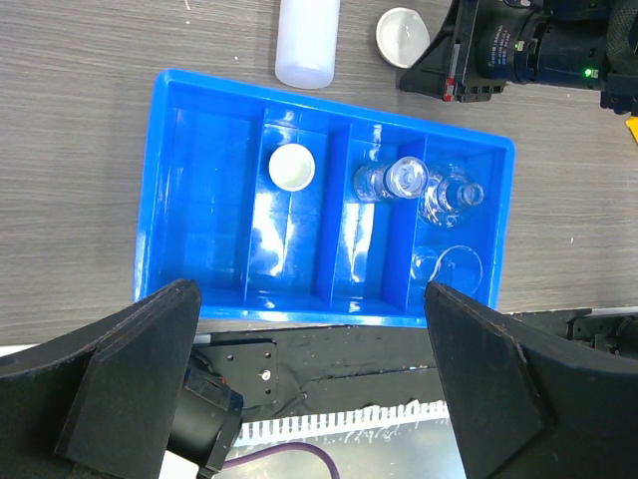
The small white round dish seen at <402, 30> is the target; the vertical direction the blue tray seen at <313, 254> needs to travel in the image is up.
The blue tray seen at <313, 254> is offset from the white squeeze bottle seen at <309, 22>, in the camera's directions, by 3 millimeters right, 221 millimeters down and 65 millimeters forward.
